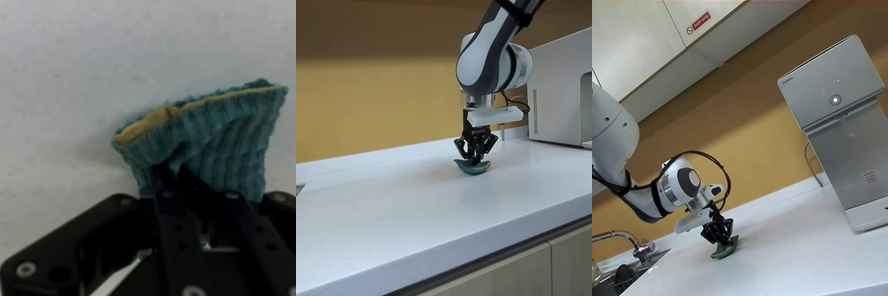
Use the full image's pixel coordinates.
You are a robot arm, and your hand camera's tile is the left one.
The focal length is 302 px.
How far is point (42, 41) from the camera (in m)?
0.14
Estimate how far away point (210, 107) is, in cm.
13.6
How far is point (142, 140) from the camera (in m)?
0.14
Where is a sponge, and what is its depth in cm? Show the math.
Pixel: (226, 144)
Edges: (123, 125), (269, 141)
Size in pixels = √((269 - 123)² + (141 - 125)²) = 147 px
Actual size ≈ 7.1 cm
Depth = focal length × actual size / size in pixels = 302 × 7.1 / 147 = 14.6 cm
